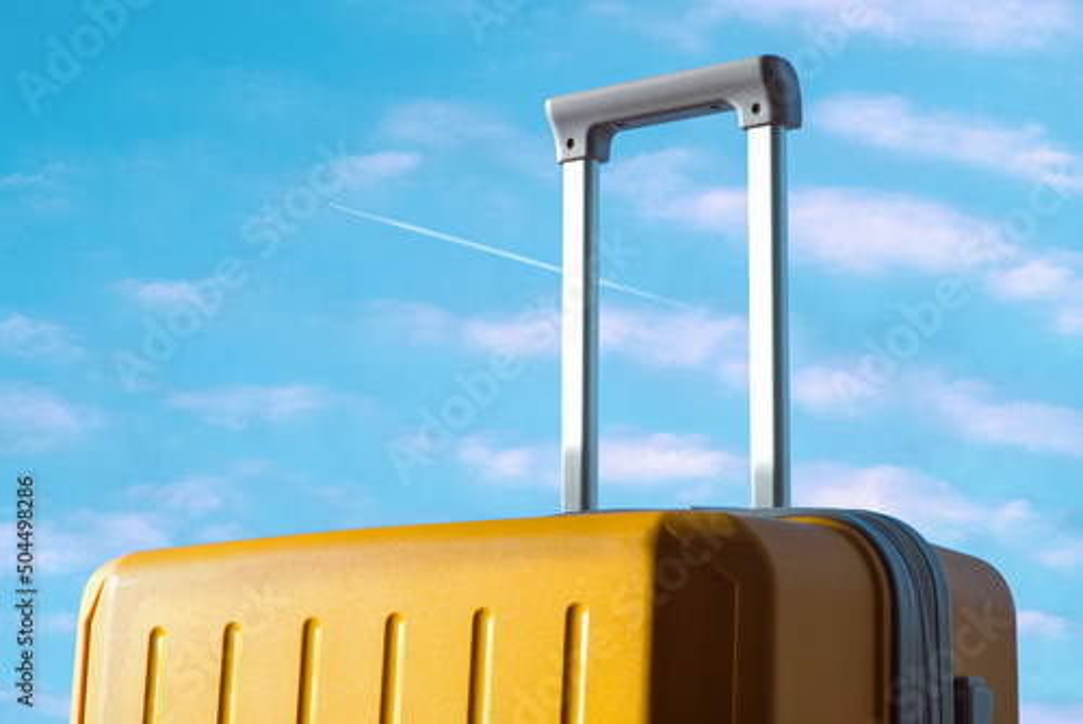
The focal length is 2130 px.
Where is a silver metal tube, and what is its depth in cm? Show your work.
Position in the image: (770, 321)
Edge pixels: (765, 126), (770, 503)
Apparent span = √((770 - 765)² + (503 - 126)²) = 377 px
Real span ≈ 26.0 cm
Depth = focal length · real span / apparent span = 2130 · 26.0 / 377 = 146.9 cm
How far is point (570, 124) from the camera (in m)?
1.573
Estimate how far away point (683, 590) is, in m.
1.210
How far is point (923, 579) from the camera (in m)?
1.306
